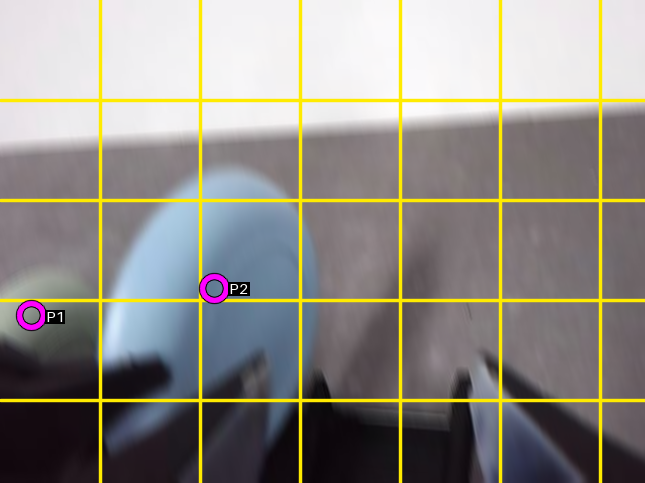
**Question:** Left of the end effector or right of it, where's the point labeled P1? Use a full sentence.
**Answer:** Aligning the TCP with the point labeled P1 requires a shift to the left.

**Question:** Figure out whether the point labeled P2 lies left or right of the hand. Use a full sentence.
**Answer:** From the hand's current position, the point labeled P2 is to the left.

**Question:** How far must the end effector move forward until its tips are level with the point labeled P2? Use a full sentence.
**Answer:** Along the gripper's pointing direction, the point labeled P2 lies ahead of the fingertips by 17.8 centimeters.

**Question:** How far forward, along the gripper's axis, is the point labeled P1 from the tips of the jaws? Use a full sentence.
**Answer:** Counting only the direction the gripper points, the point labeled P1 is ahead of the jaw tips by 26.0 centimeters.

